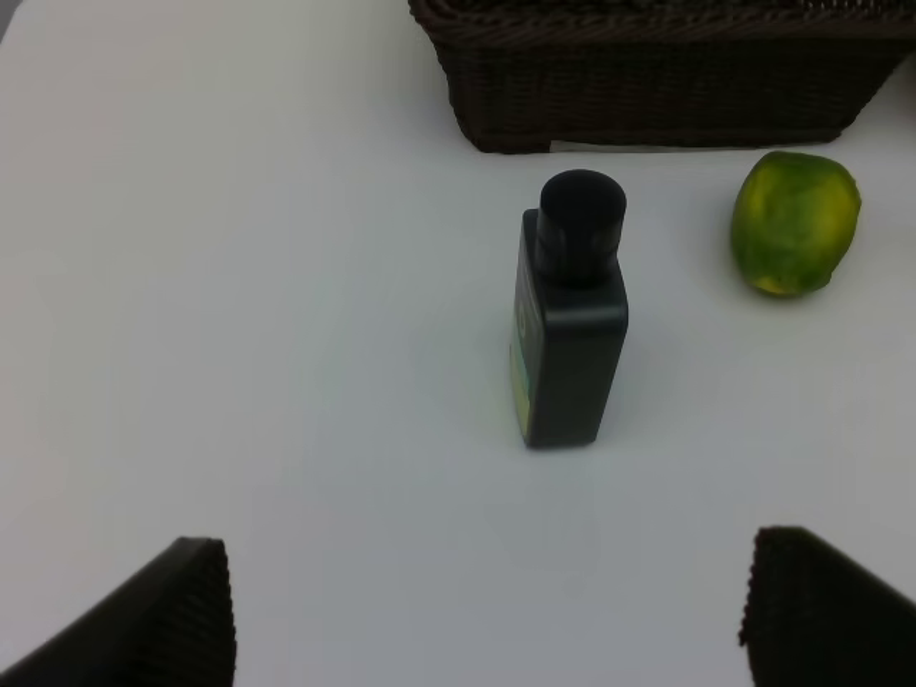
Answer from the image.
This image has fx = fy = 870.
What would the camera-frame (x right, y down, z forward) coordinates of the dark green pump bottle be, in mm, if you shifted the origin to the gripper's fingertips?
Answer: [37, -51, 212]
